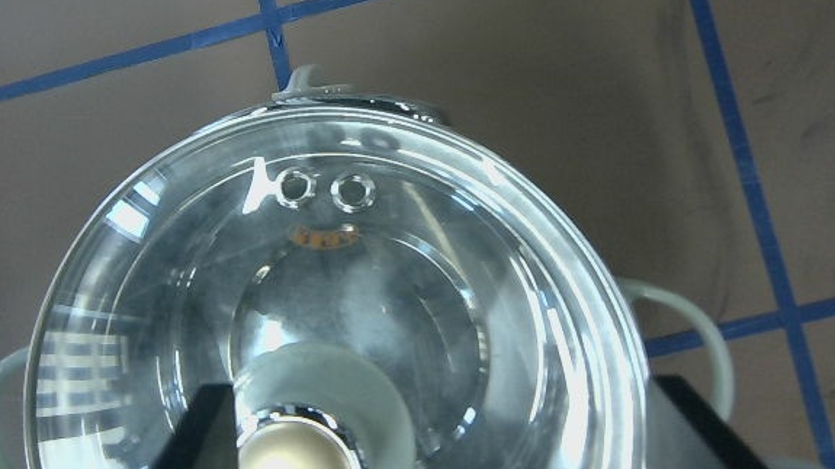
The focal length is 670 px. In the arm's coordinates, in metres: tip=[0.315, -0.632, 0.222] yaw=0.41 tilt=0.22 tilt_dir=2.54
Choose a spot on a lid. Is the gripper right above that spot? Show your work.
Lid: at (344, 262)
Going straight down, the gripper lands at: (451, 298)
Gap right in the picture ≈ -0.051 m
Gap up in the picture ≈ 0.018 m
Picture right, in the arm's axes = (cos(yaw), sin(yaw)) = (cos(0.41), sin(0.41)) = (0.917, 0.399)
Picture up, in the arm's axes = (-sin(yaw), cos(yaw)) = (-0.399, 0.917)
Move = gap right · picture right + gap up · picture up = -0.051 · (0.917, 0.399) + 0.018 · (-0.399, 0.917) = (-0.054, -0.004) m
Target = tip + move = (0.315, -0.632) + (-0.054, -0.004) = (0.261, -0.636) m
Distance to move = √((-0.054)² + (-0.004)²) = 0.054 m
Lined up (within 0.02 m)? 0.054 ≥ 0.02, so no
